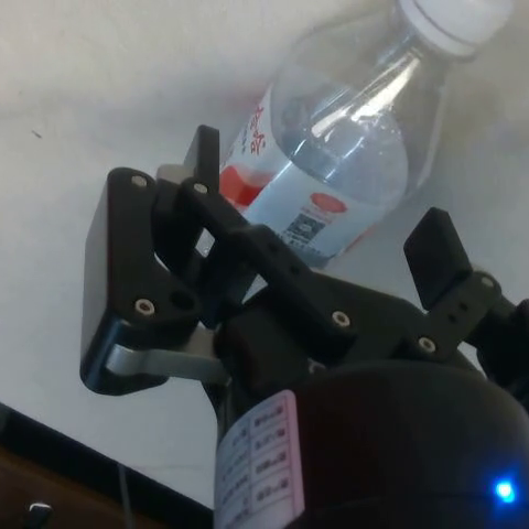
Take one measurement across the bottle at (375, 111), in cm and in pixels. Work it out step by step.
True size ≈ 6.9 cm
Endpoints: (287, 57), (435, 149)
Size in the image = √((435 − 287)² + (149 − 57)²) = 174 px
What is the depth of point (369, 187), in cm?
23.7
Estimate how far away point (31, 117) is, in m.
0.312
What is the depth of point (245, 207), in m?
0.257
